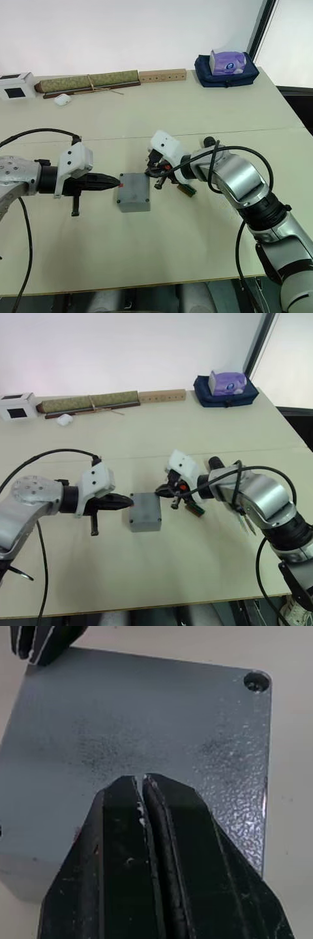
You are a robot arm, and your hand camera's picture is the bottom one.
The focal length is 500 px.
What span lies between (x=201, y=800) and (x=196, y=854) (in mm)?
13

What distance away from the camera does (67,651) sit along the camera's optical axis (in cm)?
15.2

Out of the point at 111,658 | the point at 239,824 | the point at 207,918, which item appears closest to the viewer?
the point at 207,918

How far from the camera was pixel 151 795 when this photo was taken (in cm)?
8.2

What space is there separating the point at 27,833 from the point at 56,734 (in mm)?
30

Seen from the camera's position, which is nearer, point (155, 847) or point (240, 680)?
point (155, 847)

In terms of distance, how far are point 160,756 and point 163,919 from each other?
0.072 meters

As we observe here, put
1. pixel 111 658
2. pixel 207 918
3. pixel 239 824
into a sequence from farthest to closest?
1. pixel 111 658
2. pixel 239 824
3. pixel 207 918

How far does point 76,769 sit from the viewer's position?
134mm

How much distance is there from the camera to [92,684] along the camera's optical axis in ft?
0.485

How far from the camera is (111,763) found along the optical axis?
0.436ft

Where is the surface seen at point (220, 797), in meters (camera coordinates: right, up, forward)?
(0.016, -0.004, 0.126)

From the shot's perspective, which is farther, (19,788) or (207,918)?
(19,788)

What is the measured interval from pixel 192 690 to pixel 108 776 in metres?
0.037

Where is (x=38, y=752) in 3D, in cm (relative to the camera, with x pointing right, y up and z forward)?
(-3.3, 0.8, 13.6)

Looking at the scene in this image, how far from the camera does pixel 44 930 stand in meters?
0.060

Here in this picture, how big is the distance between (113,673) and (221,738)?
40 millimetres

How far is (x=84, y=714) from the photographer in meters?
0.143

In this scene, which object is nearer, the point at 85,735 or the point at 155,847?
the point at 155,847

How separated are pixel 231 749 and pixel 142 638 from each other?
120 mm

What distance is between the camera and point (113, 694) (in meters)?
0.147

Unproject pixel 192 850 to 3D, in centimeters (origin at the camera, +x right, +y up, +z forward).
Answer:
(0.5, -0.9, 6.9)

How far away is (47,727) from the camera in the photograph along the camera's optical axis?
14.0 centimetres
